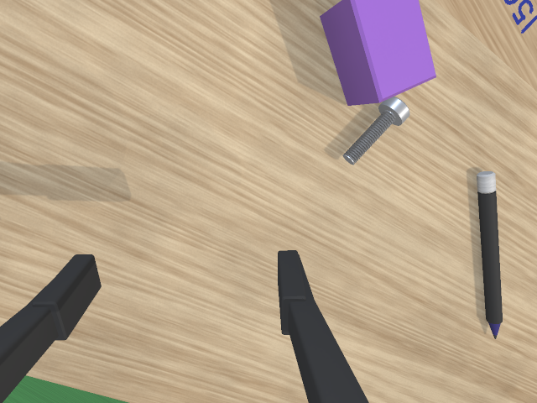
How big is the sideways gap from the hand to the block at (377, 48), and which way?
(a) 8 centimeters right (b) 8 centimeters left
a
how far do I still have to push forward to be even with the bolt at (387, 117)
(a) 15 centimeters (b) 4 centimeters (c) 29 centimeters (d) 8 centimeters
d
To aim at the bolt at (387, 117), where should the TCP go, across and up or down?
(a) 9 centimeters left / 4 centimeters down (b) 9 centimeters right / 4 centimeters down (c) 9 centimeters left / 4 centimeters up (d) 9 centimeters right / 4 centimeters up
d
